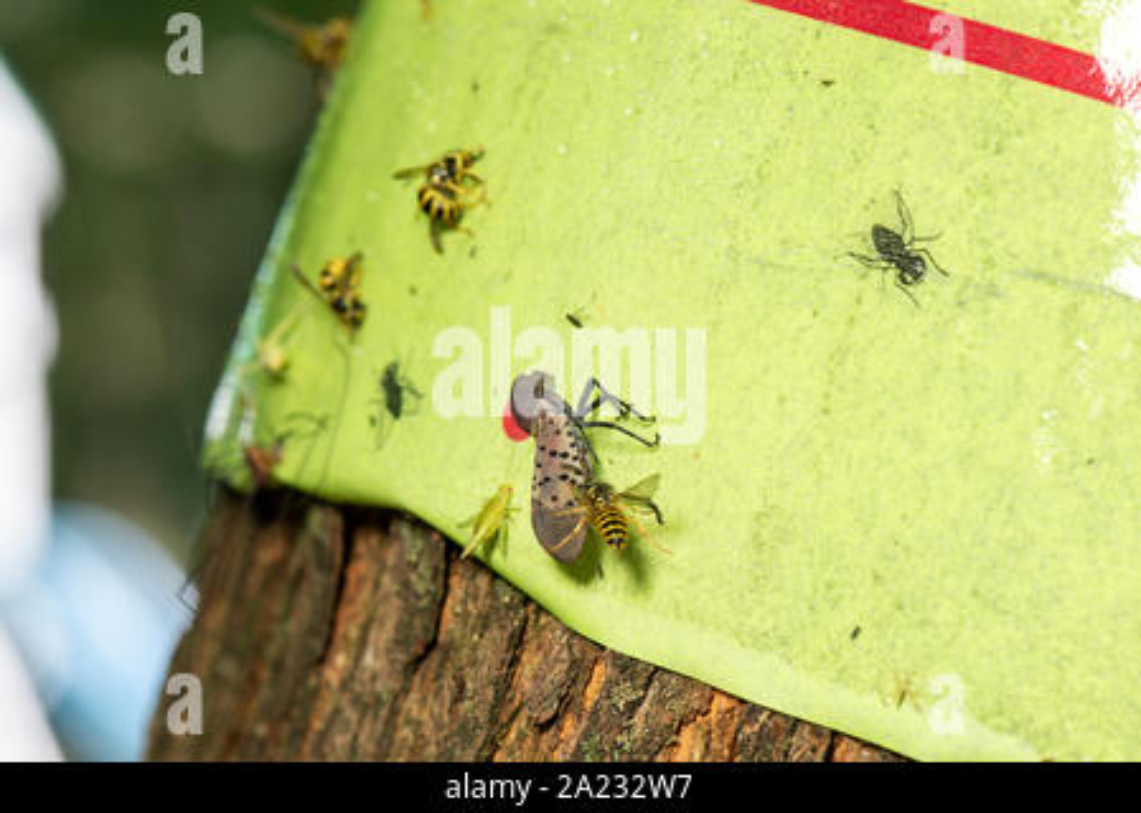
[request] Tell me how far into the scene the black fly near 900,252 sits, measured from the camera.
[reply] About 18.4 centimetres.
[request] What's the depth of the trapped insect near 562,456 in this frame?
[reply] Roughly 20.3 centimetres from the viewpoint.
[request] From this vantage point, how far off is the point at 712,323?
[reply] Approximately 19.5 centimetres.
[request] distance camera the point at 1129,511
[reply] Depth: 17.9 centimetres.
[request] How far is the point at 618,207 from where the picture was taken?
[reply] 20.3 centimetres or so.
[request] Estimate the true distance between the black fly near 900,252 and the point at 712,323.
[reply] About 2.6 centimetres apart.
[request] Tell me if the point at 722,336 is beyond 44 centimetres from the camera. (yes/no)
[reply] No.
